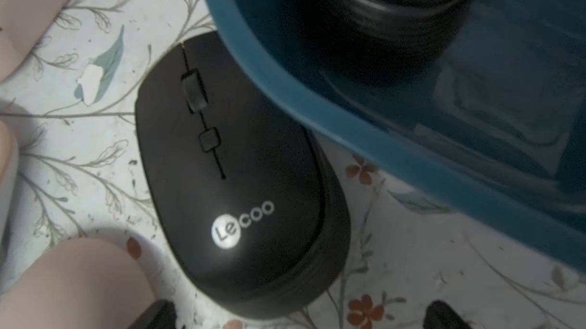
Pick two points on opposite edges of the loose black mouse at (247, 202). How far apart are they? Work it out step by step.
Physical size ≈ 9.7 cm
Edge pixels: (165, 53), (305, 306)
Size in the image = √((305 - 165)² + (306 - 53)²) = 289 px
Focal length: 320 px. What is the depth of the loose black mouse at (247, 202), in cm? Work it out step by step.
Depth = focal length · physical size / size in the image = 320 · 9.7 / 289 = 10.7 cm
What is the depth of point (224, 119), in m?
0.10
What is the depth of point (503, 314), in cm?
11.4
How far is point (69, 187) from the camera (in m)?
0.14
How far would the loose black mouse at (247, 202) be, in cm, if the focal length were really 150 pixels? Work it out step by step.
Depth = focal length · physical size / size in the image = 150 · 9.7 / 289 = 5.0 cm
